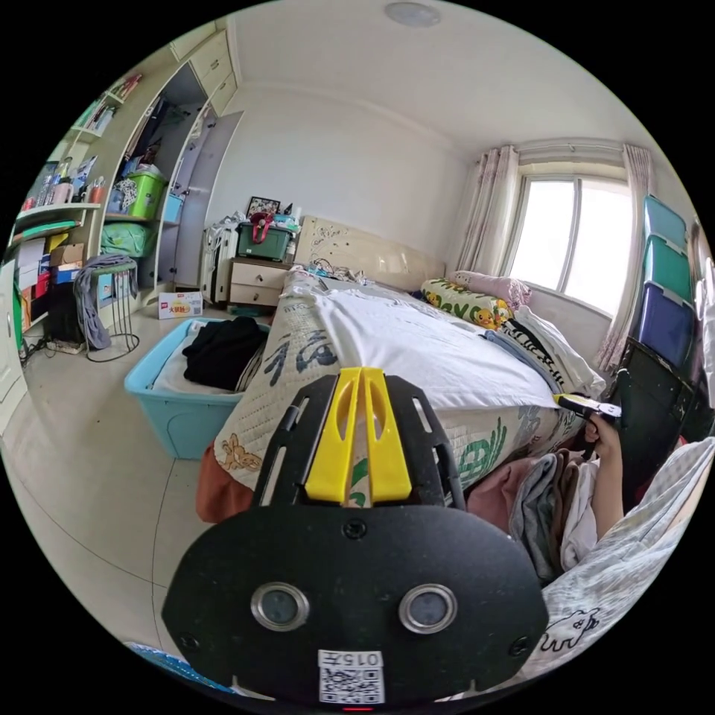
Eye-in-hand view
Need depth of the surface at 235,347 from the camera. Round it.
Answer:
Approximately 33in.
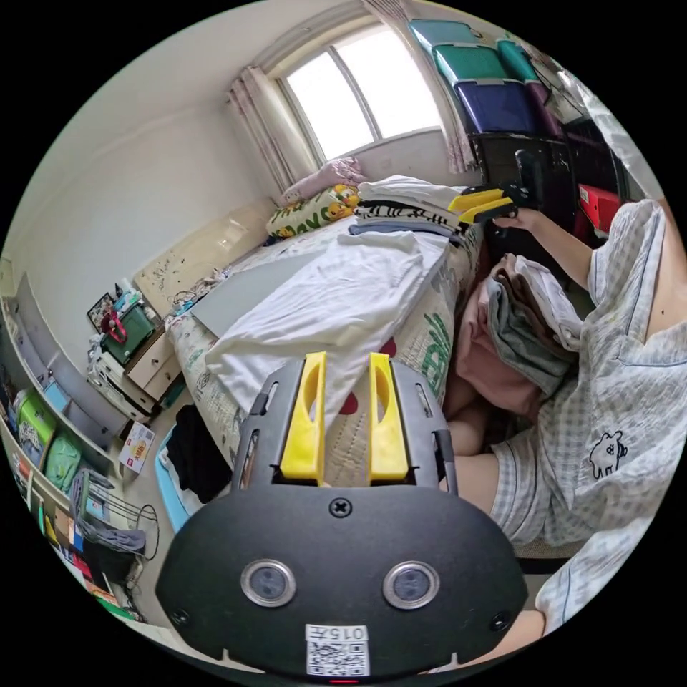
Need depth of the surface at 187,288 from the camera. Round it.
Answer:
Approximately 96in.
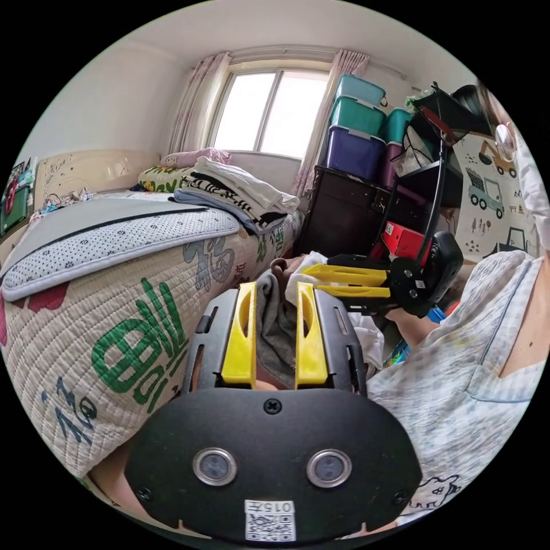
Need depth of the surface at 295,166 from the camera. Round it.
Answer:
Approximately 84in.
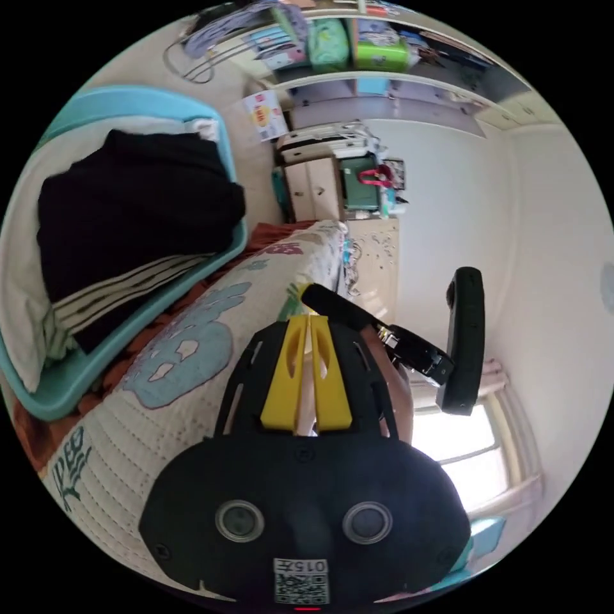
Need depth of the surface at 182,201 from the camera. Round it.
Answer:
Approximately 10in.
